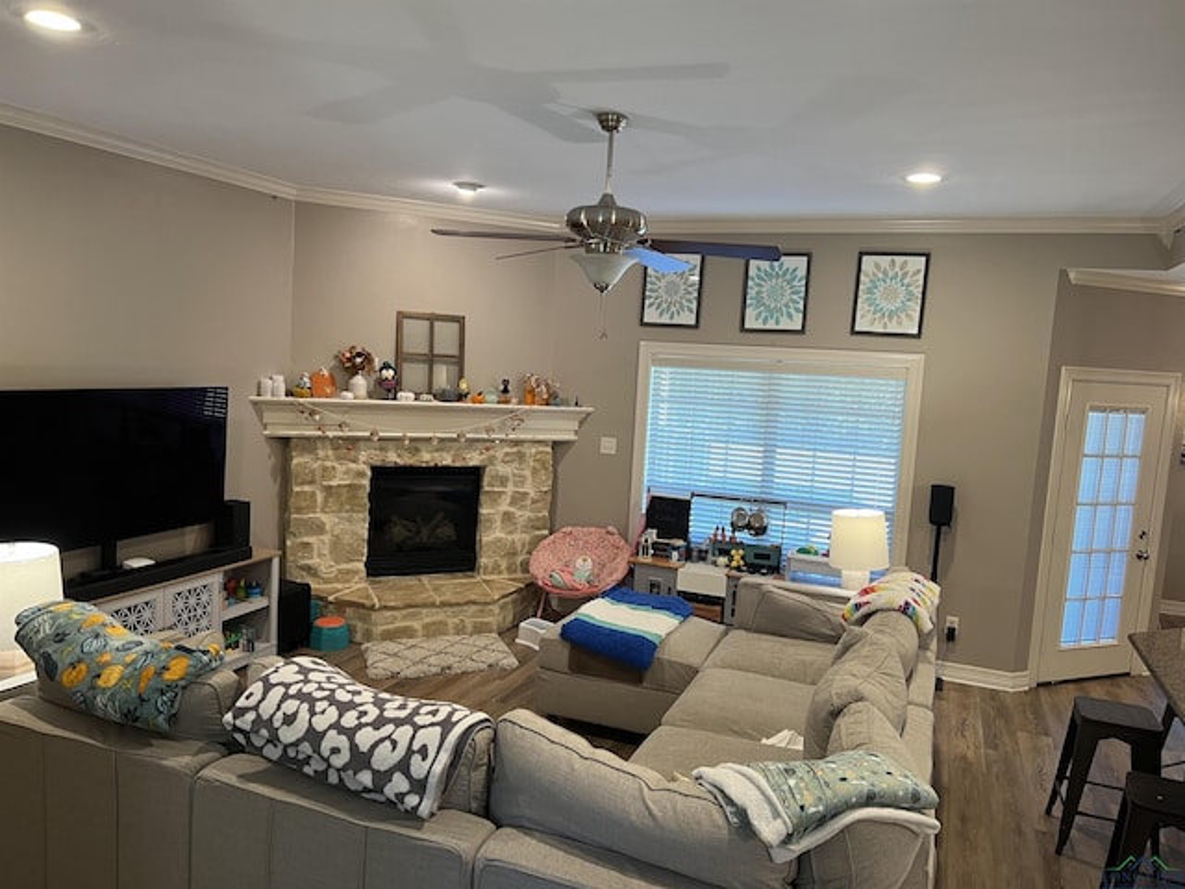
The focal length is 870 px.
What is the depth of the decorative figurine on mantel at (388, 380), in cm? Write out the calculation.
Opposite edges: (386, 360), (387, 399)
Real size ≈ 25.9 cm
Size in the image = sqrt((387 - 386)^2 + (399 - 360)^2) = 39 px
Depth = focal length * real size / size in the image = 870 * 25.9 / 39 = 577.8 cm
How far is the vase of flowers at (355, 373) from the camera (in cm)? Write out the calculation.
Opposite edges: (349, 345), (367, 397)
Real size ≈ 35.1 cm
Size in the image = sqrt((367 - 349)^2 + (397 - 345)^2) = 55 px
Depth = focal length * real size / size in the image = 870 * 35.1 / 55 = 555.2 cm
